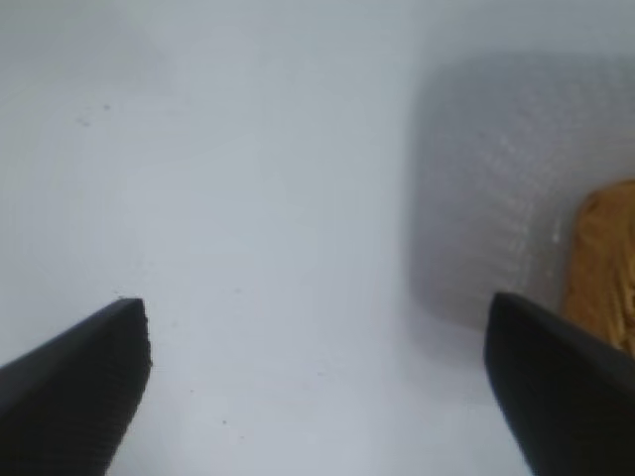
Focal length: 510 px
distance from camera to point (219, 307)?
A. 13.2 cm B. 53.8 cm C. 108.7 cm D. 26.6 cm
D

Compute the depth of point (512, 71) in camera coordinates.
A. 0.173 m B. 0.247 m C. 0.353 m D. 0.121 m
B

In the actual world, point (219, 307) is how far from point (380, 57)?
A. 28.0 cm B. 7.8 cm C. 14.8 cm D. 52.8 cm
C

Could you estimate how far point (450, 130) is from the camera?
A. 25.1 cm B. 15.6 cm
A

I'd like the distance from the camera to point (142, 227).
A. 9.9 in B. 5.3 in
A

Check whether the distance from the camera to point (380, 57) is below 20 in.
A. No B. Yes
B

